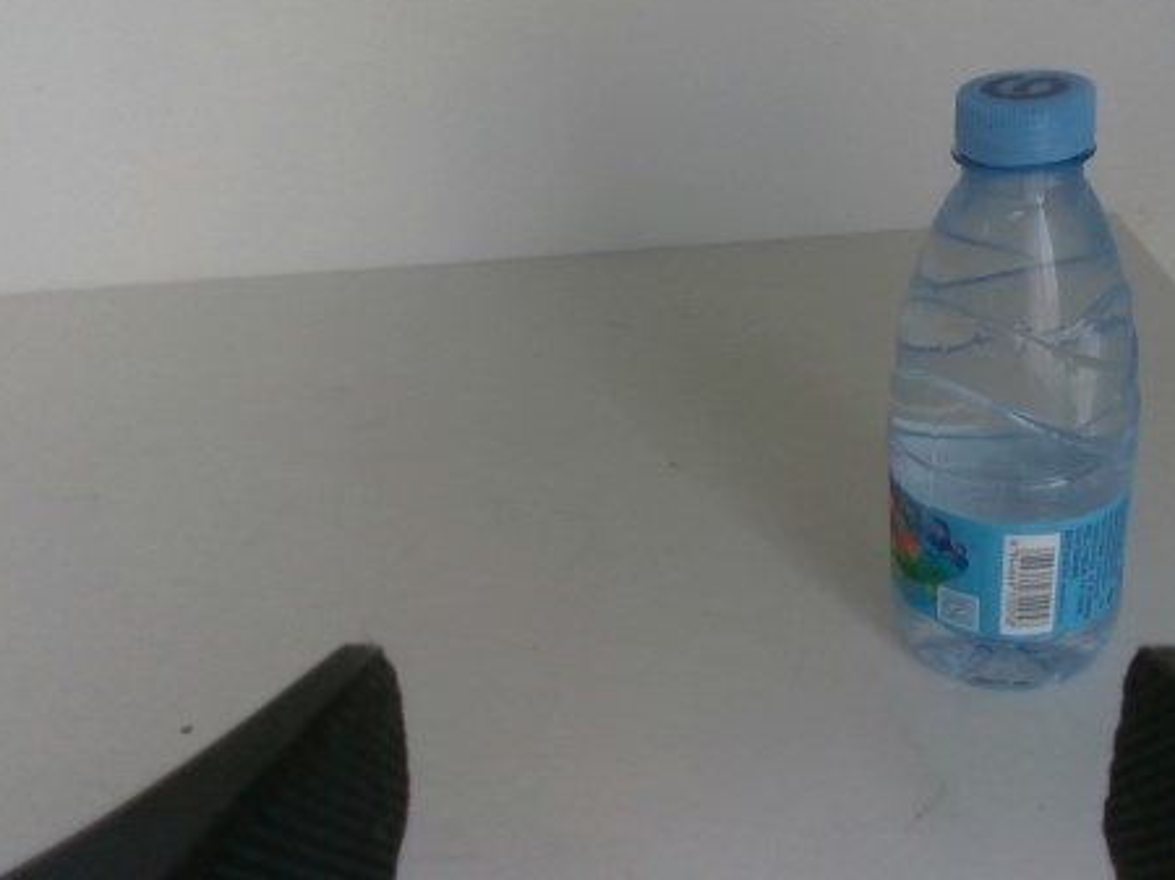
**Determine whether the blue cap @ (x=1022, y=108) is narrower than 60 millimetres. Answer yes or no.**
yes

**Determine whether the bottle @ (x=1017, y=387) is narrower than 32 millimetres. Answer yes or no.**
no

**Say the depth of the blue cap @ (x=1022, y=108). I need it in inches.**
10.5 inches from the camera.

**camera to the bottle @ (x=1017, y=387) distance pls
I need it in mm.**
That's 297 millimetres.

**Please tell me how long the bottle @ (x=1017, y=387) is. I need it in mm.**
Best guess, 170 millimetres.

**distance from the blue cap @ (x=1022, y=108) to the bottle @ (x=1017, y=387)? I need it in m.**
0.070 metres or so.

